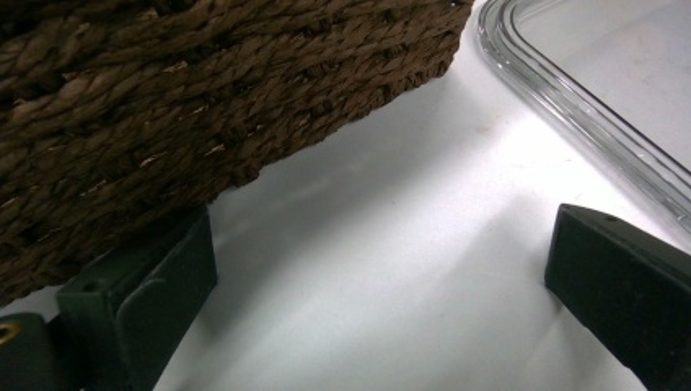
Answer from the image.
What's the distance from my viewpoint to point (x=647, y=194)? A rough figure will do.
Approximately 11 centimeters.
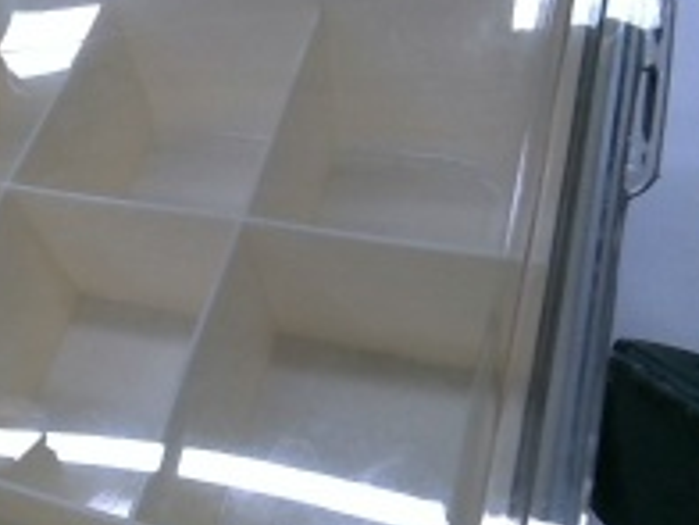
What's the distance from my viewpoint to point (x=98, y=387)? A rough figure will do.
Approximately 19 centimeters.
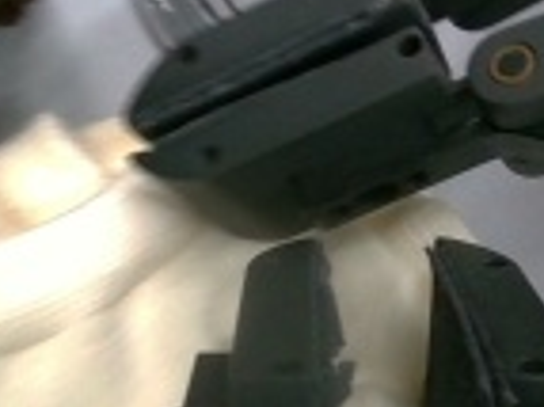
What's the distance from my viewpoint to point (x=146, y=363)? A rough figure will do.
Approximately 9 centimeters.
